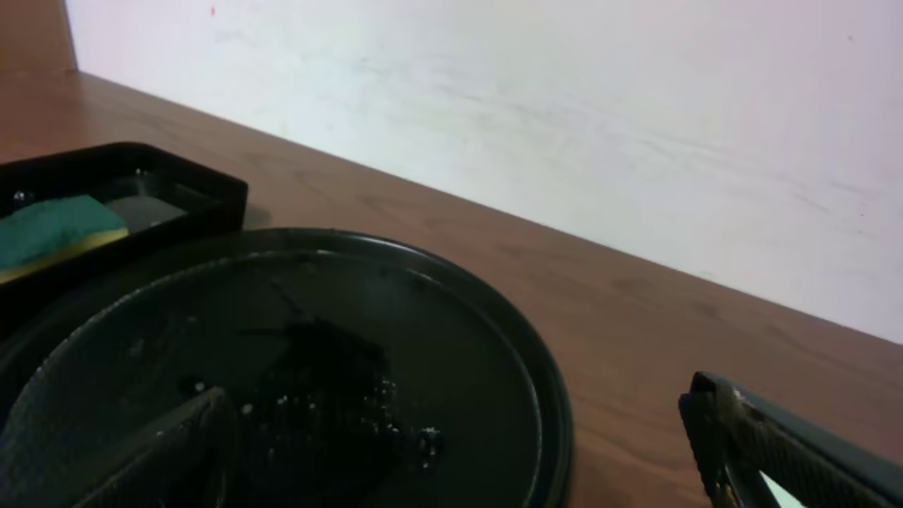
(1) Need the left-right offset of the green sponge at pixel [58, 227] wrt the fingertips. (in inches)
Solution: left by 12 inches
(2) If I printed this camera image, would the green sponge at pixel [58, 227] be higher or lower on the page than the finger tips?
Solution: higher
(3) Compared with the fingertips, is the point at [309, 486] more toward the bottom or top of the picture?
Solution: bottom
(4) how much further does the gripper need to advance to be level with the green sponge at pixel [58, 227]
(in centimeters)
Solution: 27 centimeters
